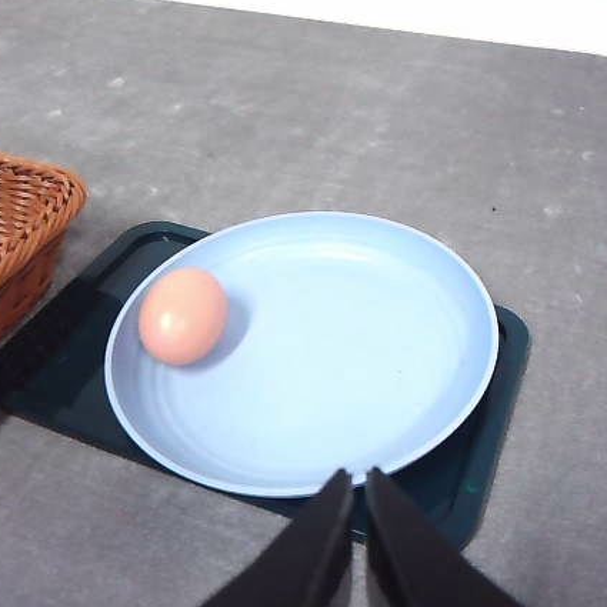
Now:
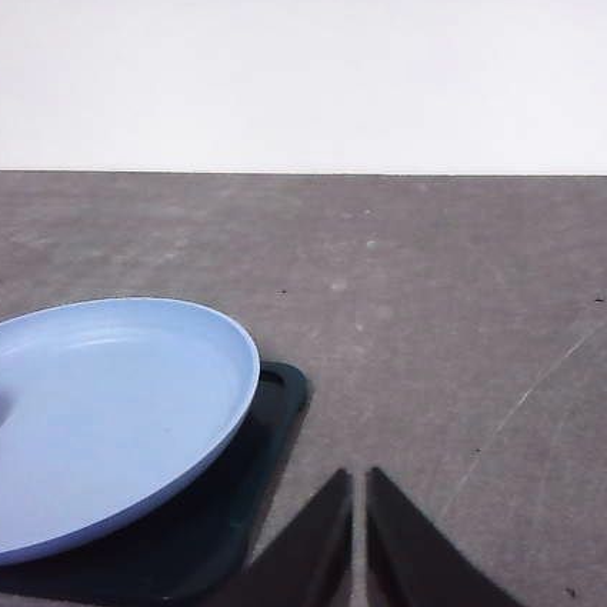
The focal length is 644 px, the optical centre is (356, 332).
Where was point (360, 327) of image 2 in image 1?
[579, 269]
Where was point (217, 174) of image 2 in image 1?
[411, 34]
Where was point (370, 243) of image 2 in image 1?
[586, 155]
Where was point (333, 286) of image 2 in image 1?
[547, 209]
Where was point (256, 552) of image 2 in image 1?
[485, 518]
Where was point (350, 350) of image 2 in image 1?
[568, 297]
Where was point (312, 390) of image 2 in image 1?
[530, 342]
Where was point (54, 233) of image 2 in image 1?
[253, 98]
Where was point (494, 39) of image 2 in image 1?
out of view
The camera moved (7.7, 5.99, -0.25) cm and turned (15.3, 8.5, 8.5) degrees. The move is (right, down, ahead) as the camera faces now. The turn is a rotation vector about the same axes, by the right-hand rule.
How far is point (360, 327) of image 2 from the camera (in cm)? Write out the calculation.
In image 1: (579, 269)
Lens distortion: small
Without the rotation = (579, 269) rotated by (-15.3, -8.5, -8.5) degrees = (478, 417)
Parallax in x = 478 − 360 = 118 px
Pixels from centre = 478 − 356 = 122 px
Depth = (focal length × move right − pixels from centre × move ahead) ÷ parallax = (644 × 7.7 − 122 × (-0.25)) ÷ 118 = (4958.8 − (-30.5)) ÷ 118 = 4989.3 ÷ 118 = 42.3 cm
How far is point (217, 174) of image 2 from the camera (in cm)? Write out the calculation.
In image 1: (411, 34)
Lens distortion: small
Without the rotation = (411, 34) rotated by (-15.3, -8.5, -8.5) degrees = (285, 226)
Parallax in x = 285 − 217 = 68 px
Pixels from centre = 285 − 356 = -71 px
Depth = (focal length × move right − pixels from centre × move ahead) ÷ parallax = (644 × 7.7 − (-71) × (-0.25)) ÷ 68 = (4958.8 − 17.75) ÷ 68 = 4941.05 ÷ 68 = 72.7 cm
